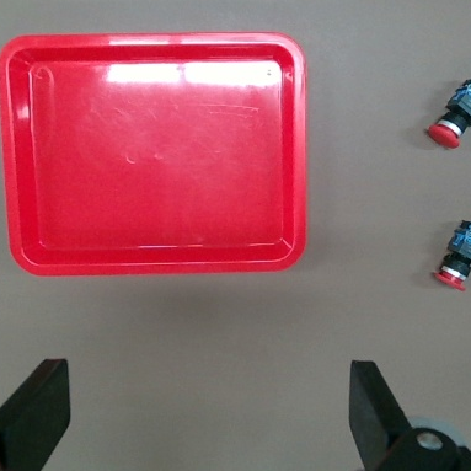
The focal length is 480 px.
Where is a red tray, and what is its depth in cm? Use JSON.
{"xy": [154, 148], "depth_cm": 54.4}
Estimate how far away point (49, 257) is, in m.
0.54
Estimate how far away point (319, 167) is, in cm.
55.6
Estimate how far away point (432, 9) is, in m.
0.54
